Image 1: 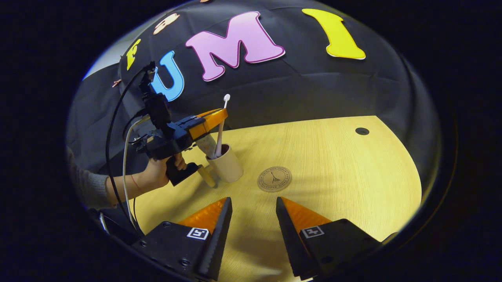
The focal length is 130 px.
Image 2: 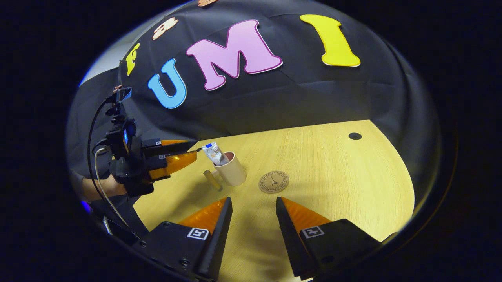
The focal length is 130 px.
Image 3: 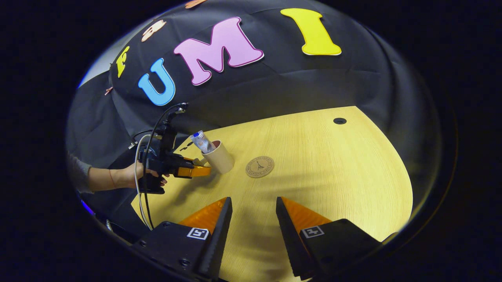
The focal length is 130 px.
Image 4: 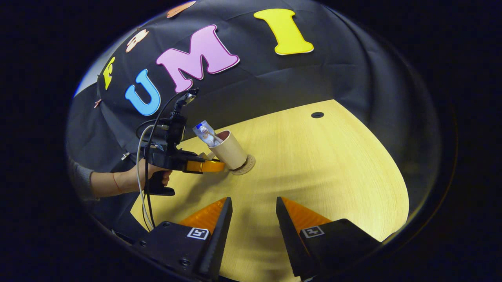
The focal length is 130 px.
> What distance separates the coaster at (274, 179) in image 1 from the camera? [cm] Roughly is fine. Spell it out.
twenty-nine centimetres
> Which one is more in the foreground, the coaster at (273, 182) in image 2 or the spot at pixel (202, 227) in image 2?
the spot at pixel (202, 227) in image 2
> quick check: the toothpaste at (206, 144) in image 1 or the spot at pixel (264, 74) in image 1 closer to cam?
the toothpaste at (206, 144) in image 1
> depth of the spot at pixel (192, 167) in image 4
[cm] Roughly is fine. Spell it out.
twenty-five centimetres
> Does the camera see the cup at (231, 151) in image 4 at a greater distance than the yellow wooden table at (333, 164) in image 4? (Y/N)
Y
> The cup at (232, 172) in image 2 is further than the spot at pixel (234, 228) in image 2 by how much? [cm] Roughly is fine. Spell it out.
twelve centimetres
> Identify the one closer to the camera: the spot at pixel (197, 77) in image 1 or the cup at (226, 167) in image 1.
the cup at (226, 167) in image 1
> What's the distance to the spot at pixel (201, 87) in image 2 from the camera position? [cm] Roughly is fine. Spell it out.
fifty-one centimetres
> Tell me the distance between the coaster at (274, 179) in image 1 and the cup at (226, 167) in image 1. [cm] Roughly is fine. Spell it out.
twelve centimetres
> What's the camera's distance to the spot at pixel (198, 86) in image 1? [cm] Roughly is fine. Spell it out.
fifty-one centimetres
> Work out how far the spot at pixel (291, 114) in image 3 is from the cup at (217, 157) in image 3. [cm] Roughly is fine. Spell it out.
forty centimetres
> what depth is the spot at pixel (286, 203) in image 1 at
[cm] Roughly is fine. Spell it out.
thirteen centimetres
